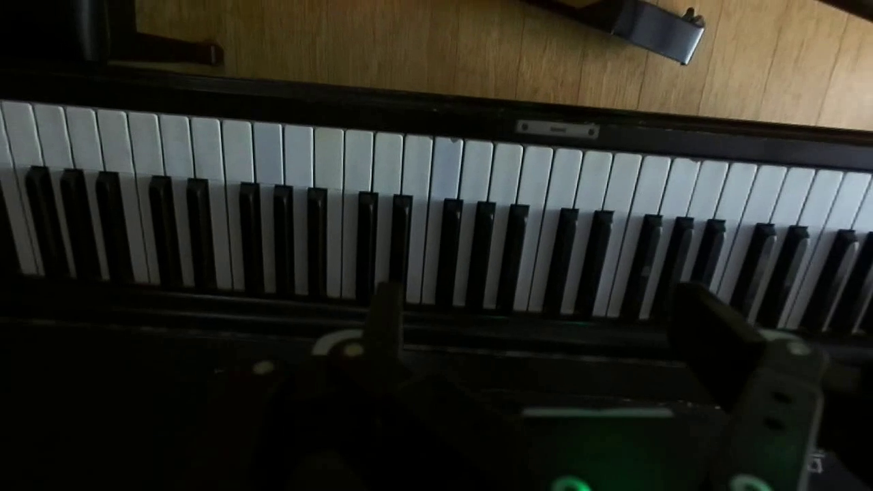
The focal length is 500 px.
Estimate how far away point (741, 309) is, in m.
0.440
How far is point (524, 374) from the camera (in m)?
0.411
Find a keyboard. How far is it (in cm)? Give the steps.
Location: (301, 191)
Edge pixels: (427, 309), (445, 97)
Apparent size = √((445 − 427)² + (309 − 97)²) = 213 px
Real size ≈ 18.5 cm
Distance from the camera = focal length × real size ÷ apparent size = 500 × 18.5 ÷ 213 = 43.4 cm
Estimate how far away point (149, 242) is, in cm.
42.3
